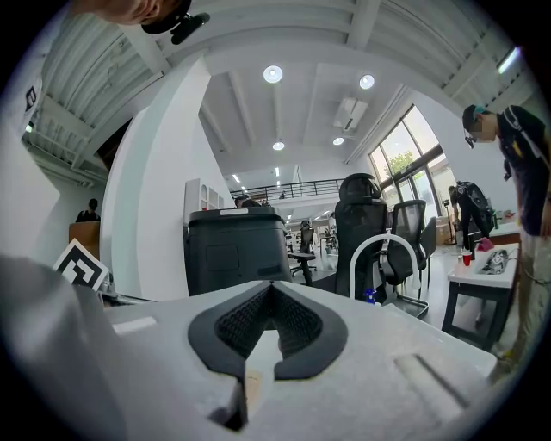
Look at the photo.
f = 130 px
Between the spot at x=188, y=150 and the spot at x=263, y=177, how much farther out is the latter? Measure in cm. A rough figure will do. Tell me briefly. Looks like 544 cm.
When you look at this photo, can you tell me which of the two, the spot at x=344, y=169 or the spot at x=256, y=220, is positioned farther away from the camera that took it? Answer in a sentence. The spot at x=344, y=169 is the farther one.
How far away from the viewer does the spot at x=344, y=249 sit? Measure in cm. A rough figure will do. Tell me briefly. 60 cm.
